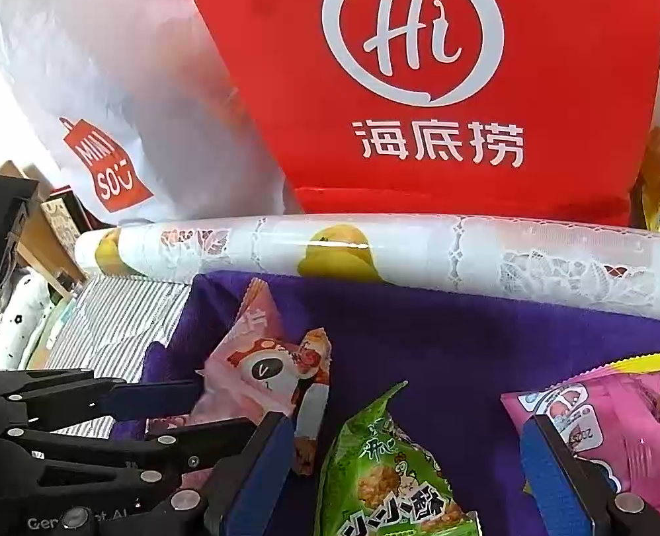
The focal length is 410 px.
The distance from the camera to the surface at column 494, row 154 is 193 mm.
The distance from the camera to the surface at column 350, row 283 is 229 mm.
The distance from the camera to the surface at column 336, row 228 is 224 mm.
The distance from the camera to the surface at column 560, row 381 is 176 mm.
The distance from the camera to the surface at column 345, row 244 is 219 mm.
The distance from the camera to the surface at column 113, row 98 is 227 mm.
